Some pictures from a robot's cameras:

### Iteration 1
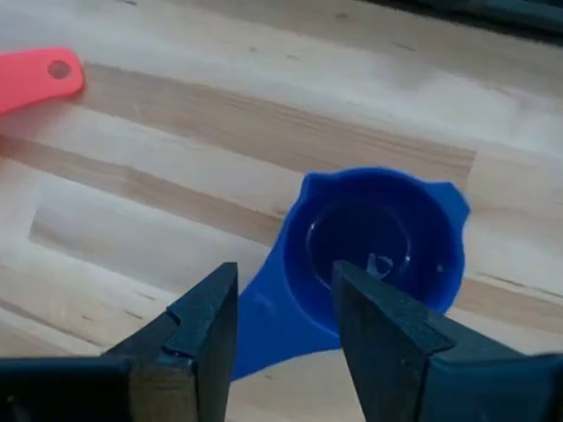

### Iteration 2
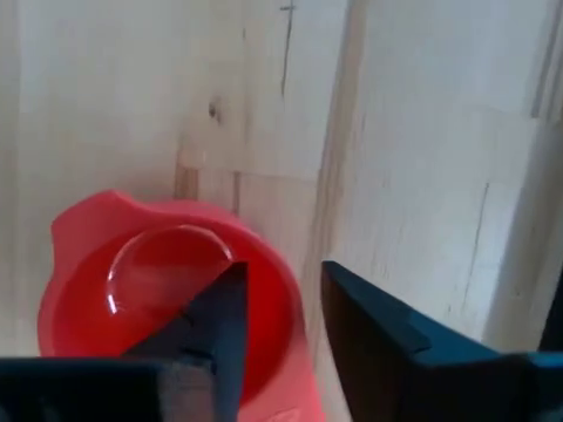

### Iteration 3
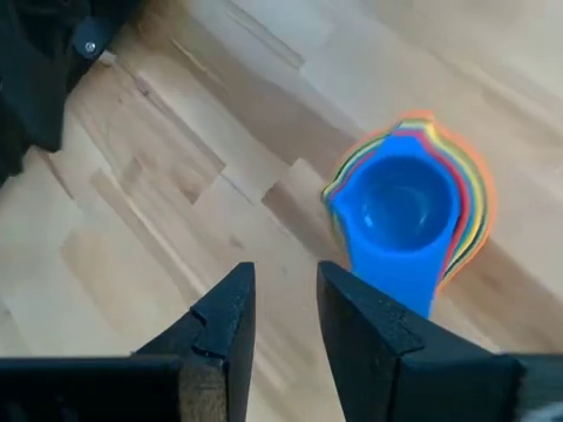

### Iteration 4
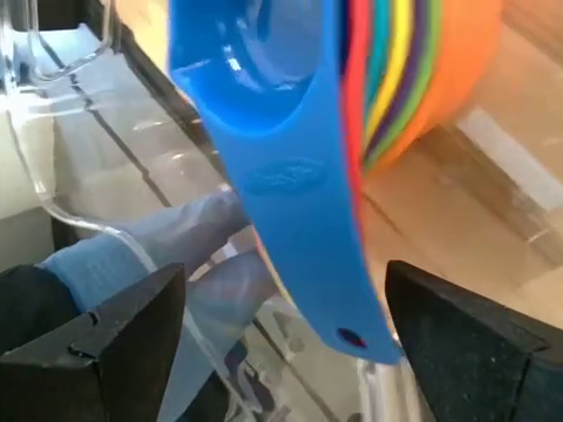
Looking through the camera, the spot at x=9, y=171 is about 280.9 centimeters away.
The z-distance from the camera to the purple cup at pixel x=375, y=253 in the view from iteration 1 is 20.3 centimeters.
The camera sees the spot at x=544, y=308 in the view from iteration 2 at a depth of 14.7 centimeters.
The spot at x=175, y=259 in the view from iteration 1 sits 21.6 centimeters from the camera.
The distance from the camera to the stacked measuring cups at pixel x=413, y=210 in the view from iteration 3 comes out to 20.2 centimeters.
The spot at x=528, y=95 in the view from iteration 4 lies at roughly 12.5 centimeters from the camera.
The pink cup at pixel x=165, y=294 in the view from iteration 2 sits 10.7 centimeters from the camera.
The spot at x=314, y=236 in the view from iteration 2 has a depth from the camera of 12.3 centimeters.
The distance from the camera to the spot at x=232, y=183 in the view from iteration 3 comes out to 29.9 centimeters.
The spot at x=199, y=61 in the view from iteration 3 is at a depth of 31.7 centimeters.
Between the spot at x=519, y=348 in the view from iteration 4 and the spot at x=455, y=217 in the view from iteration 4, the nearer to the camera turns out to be the spot at x=519, y=348 in the view from iteration 4.
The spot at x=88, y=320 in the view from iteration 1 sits 21.9 centimeters from the camera.
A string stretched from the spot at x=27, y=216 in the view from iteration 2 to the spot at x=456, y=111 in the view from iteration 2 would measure 13.5 centimeters.
